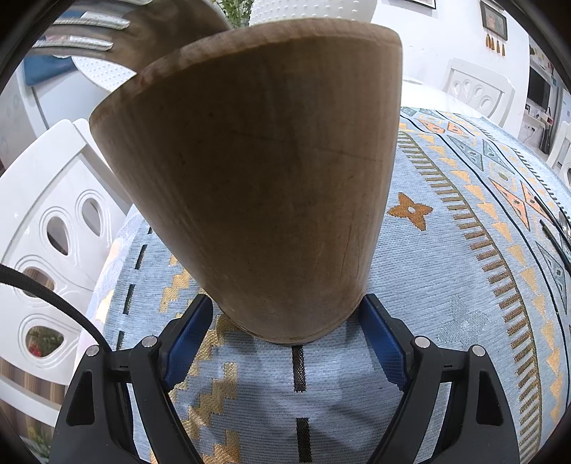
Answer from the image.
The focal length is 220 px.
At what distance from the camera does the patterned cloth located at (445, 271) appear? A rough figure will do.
Roughly 0.12 m.
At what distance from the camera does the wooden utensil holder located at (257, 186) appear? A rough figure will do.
Roughly 0.04 m.
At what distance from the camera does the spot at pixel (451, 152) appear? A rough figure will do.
Roughly 0.21 m.
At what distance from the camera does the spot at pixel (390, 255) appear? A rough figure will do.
Roughly 0.14 m.
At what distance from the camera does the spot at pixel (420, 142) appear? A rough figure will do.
Roughly 0.23 m.
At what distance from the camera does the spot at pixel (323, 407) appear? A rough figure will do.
Roughly 0.08 m.
